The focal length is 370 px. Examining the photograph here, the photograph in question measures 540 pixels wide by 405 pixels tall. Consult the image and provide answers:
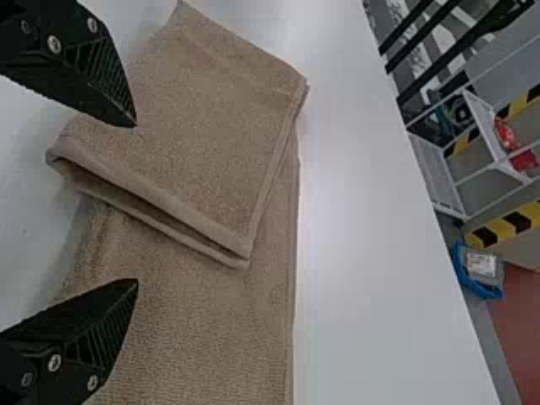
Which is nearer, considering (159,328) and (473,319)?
(159,328)

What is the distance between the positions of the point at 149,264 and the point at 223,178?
99 mm

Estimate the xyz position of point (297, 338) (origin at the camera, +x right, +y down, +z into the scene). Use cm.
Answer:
(2.2, 10.9, 29.4)

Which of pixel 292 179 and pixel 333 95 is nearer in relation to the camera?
pixel 292 179

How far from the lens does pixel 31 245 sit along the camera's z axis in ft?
0.750

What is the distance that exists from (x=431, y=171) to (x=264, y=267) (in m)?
2.121

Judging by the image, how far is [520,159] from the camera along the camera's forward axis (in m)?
1.802

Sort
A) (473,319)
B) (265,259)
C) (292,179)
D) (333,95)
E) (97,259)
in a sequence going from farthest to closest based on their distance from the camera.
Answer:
(473,319)
(333,95)
(292,179)
(265,259)
(97,259)

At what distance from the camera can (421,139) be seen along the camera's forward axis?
7.648 ft

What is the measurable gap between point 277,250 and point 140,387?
0.148 m

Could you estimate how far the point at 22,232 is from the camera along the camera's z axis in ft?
0.754

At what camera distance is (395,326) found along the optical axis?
1.177 feet

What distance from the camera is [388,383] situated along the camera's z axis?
319 millimetres

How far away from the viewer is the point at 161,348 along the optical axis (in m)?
0.231

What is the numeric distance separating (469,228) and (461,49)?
3.290 feet

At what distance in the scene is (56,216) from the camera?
0.245 metres

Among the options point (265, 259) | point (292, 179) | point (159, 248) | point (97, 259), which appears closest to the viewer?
point (97, 259)

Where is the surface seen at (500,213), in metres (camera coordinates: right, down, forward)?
(1.272, 0.061, 1.990)

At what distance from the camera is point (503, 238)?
2.008 meters

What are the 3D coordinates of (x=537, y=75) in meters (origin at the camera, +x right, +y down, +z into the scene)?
(1.499, -0.714, 2.008)

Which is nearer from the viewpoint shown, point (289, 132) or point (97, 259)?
point (97, 259)

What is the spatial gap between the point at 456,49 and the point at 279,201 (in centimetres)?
206.8

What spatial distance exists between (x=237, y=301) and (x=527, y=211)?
2112 mm
